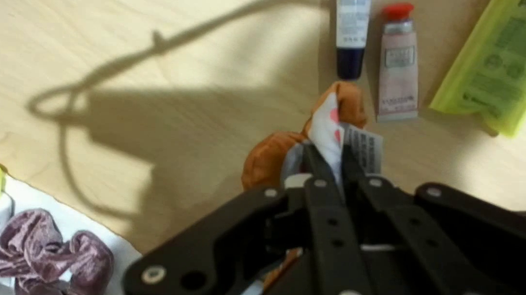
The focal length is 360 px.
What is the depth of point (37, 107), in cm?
27.5
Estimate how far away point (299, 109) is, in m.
0.26
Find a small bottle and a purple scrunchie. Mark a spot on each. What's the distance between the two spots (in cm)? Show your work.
Small bottle: at (398, 105), depth ≈ 24.5 cm
Purple scrunchie: at (34, 257), depth ≈ 28.9 cm
Gap in the image plane ≈ 30.3 cm
Depth gap = 28.9 - 24.5 = 4.4 cm
Distance = √(gap in the image plane² + depth gap²) = √(30.3² + 4.4²) = 30.6 cm
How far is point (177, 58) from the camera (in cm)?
25.5
